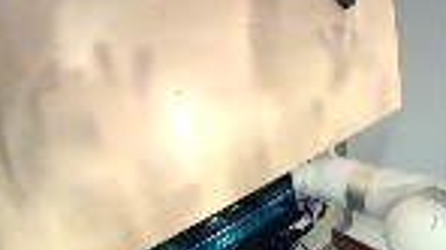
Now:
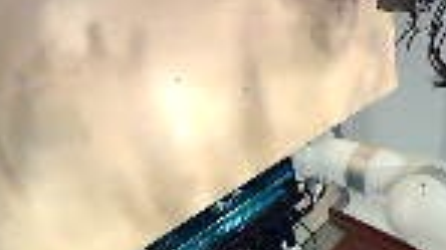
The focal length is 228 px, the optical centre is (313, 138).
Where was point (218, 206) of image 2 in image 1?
[214, 220]
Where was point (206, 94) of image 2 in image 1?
[206, 107]
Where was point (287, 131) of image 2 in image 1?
[287, 149]
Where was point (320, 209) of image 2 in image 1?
[321, 230]
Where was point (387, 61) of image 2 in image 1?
[390, 82]
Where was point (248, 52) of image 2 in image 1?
[250, 68]
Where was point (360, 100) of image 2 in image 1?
[362, 120]
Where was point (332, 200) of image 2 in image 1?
[334, 221]
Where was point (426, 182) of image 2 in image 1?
[427, 204]
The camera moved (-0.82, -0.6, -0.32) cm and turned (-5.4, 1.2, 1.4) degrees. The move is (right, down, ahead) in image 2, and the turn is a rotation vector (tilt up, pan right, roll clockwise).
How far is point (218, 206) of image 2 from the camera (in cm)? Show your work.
Match in image 1: (214, 220)
Lens distortion: too large to triangulate
Depth ≈ 37.7 cm
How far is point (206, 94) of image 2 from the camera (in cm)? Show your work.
Match in image 1: (206, 107)
Lens distortion: too large to triangulate
Depth ≈ 28.1 cm
